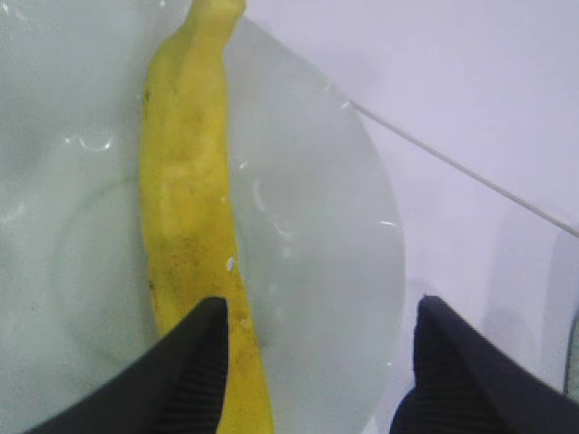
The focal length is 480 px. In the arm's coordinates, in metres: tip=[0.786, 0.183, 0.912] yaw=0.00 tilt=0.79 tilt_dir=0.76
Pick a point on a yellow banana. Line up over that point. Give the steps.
Yellow banana: at (188, 230)
Spot straight below the gripper: (178, 307)
Error right in the image ≈ 0.003 m
Error up in the image ≈ 0.032 m
Image right, in the arm's axes = (cos(yaw), sin(yaw)) = (cos(0.00), sin(0.00)) = (1.000, 0.000)
Image up, in the arm's axes = (-sin(yaw), cos(yaw)) = (0.000, 1.000)
Move = error right * image right + error up * image up = 0.003 * (1.000, 0.000) + 0.032 * (0.000, 1.000) = (0.003, 0.032) m
Target = tip + move = (0.786, 0.183) + (0.003, 0.032) = (0.789, 0.215) m
Distance to move = sqrt(0.003^2 + 0.032^2) = 0.032 m
Lined up already (within 0.02 m)? 0.032 >= 0.02, so no
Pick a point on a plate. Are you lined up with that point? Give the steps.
Plate: at (320, 235)
Spot straight below the gripper: (178, 307)
Error right in the image ≈ 0.080 m
Error up in the image ≈ 0.034 m
Image right, in the arm's axes = (cos(yaw), sin(yaw)) = (cos(0.00), sin(0.00)) = (1.000, 0.000)
Image up, in the arm's axes = (-sin(yaw), cos(yaw)) = (0.000, 1.000)
Move = error right * image right + error up * image up = 0.080 * (1.000, 0.000) + 0.034 * (0.000, 1.000) = (0.080, 0.034) m
Target = tip + move = (0.786, 0.183) + (0.080, 0.034) = (0.866, 0.217) m
Distance to move = sqrt(0.080^2 + 0.034^2) = 0.087 m
Lined up (within 0.02 m)? 0.087 >= 0.02, so no
